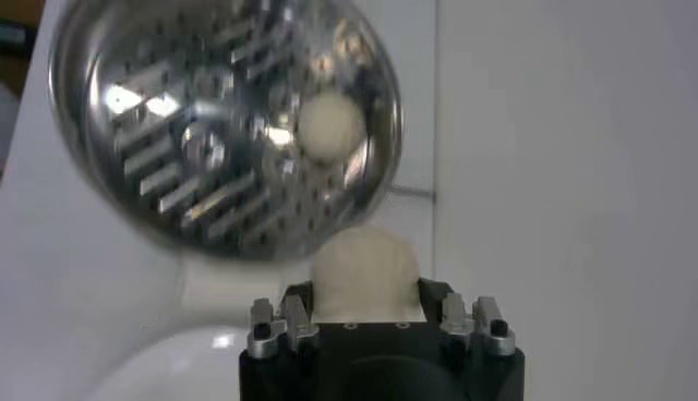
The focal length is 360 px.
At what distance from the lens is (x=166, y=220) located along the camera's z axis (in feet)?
1.083

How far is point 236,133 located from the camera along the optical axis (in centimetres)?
37.2

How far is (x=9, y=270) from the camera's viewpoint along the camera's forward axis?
1.294 feet

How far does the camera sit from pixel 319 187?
15.75 inches

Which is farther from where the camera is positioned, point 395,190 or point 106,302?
point 395,190

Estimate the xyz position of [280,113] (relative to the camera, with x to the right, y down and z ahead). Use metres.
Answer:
(-0.078, -0.103, 0.395)

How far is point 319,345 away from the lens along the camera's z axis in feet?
0.490

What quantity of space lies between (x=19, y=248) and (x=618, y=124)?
680 mm

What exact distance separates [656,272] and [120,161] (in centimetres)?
50.8

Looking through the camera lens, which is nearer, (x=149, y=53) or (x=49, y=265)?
(x=149, y=53)

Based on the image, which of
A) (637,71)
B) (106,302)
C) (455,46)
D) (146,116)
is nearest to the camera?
(146,116)

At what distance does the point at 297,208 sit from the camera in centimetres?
38.6

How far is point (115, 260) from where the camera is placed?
1.425 ft

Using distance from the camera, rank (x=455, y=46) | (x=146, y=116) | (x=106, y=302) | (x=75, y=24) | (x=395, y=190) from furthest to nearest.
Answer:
(x=455, y=46) > (x=395, y=190) > (x=106, y=302) > (x=146, y=116) > (x=75, y=24)

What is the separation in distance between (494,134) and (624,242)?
243mm

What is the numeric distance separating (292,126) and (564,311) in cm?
37.4

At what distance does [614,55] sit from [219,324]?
0.575 m

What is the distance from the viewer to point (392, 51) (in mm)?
647

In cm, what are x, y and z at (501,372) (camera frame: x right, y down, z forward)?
(5.7, 6.3, 13.6)

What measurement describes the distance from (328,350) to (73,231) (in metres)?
0.425

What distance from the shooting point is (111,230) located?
438 millimetres

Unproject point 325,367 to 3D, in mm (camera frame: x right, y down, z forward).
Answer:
(-10, 61, 136)
